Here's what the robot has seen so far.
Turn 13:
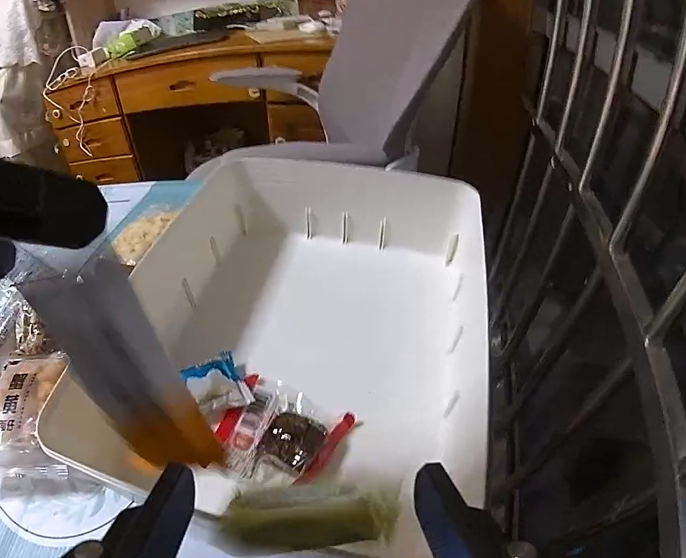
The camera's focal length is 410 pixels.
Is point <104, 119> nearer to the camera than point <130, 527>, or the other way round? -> point <130, 527>
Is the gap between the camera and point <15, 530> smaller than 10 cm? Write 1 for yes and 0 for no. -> 0
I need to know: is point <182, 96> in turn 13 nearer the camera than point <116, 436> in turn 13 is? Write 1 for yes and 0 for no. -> 0
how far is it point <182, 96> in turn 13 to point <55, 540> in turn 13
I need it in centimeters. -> 121.2 cm
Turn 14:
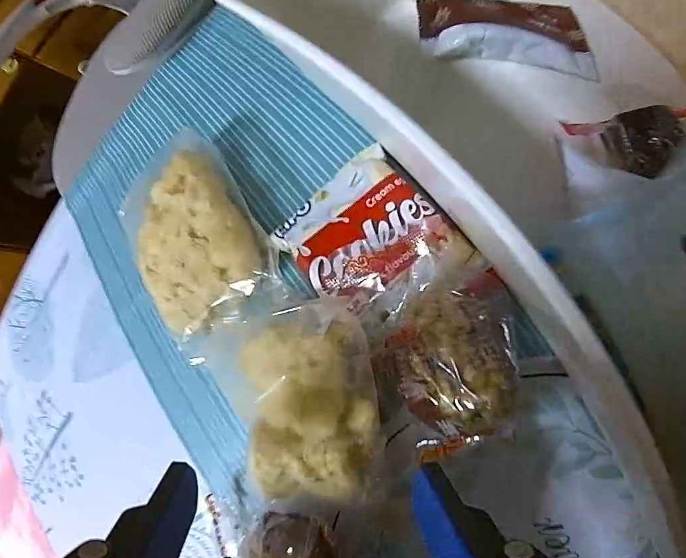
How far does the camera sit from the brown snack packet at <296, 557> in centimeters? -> 13.7 cm
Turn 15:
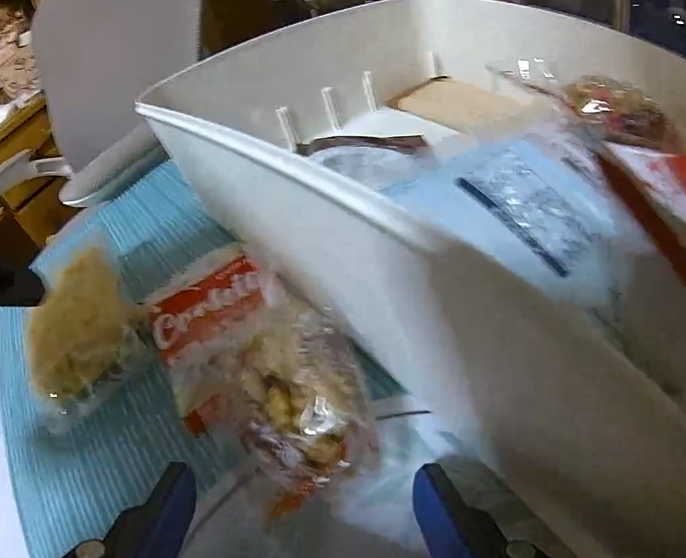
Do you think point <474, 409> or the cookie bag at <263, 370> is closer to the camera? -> point <474, 409>
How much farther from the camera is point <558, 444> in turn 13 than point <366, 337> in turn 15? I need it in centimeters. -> 27.5 cm
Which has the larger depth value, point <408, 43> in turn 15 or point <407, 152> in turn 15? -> point <408, 43> in turn 15
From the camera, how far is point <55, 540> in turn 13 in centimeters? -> 21.6 cm
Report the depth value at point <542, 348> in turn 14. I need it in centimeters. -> 15.3 cm
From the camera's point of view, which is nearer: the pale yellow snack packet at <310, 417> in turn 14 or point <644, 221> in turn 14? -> point <644, 221> in turn 14
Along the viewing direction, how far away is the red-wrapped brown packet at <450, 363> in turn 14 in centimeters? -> 13.6 cm
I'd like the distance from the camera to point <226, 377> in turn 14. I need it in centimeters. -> 15.6 cm
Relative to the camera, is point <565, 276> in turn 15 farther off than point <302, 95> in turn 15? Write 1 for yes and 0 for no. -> 0
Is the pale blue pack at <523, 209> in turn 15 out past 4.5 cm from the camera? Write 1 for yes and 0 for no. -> 1
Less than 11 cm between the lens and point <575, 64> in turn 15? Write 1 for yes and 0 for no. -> 0
